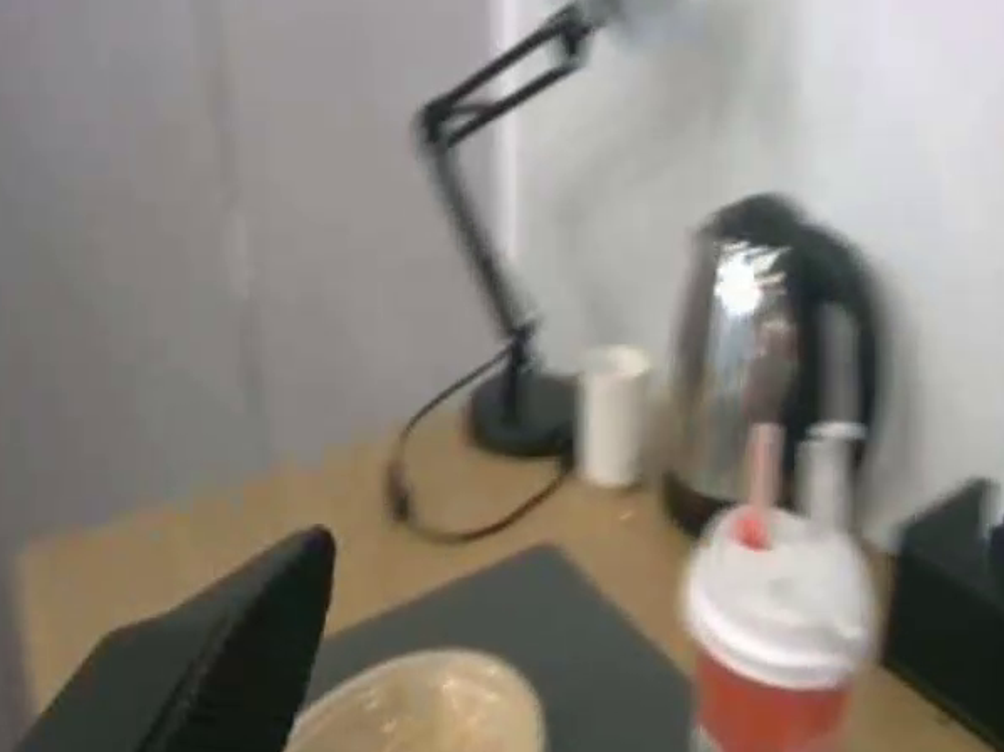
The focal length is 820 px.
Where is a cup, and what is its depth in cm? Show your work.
Location: (611, 391)
Opposite edges: (577, 414), (644, 419)
Apparent size = sqrt((644 - 577)^2 + (419 - 414)^2) = 67 px
Physical size: about 6.9 cm
Depth = focal length * physical size / apparent size = 820 * 6.9 / 67 = 84.4 cm
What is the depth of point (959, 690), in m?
0.609
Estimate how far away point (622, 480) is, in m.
0.842
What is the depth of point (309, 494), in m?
0.815
